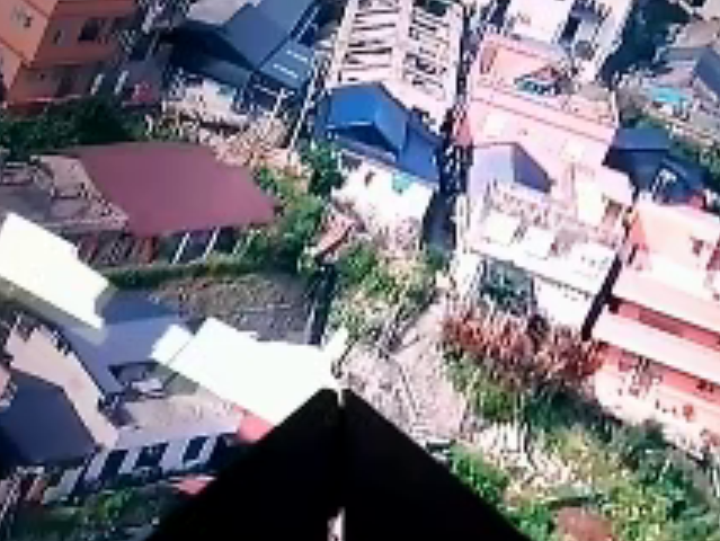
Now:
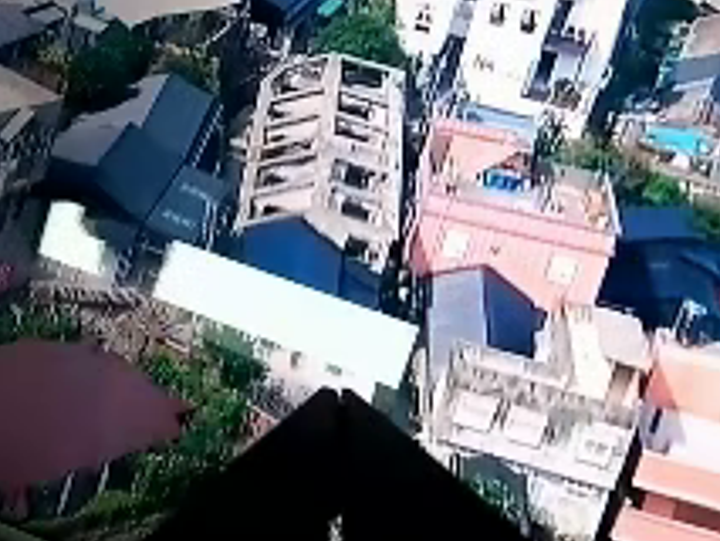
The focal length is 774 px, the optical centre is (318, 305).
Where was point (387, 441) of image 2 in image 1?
on the gripper
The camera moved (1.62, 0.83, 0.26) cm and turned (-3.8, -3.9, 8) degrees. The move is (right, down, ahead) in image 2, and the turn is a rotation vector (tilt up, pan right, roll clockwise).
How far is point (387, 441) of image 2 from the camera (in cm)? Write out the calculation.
In image 1: it moves with the camera, so can't triangulate
Depth ~ 16.1 cm
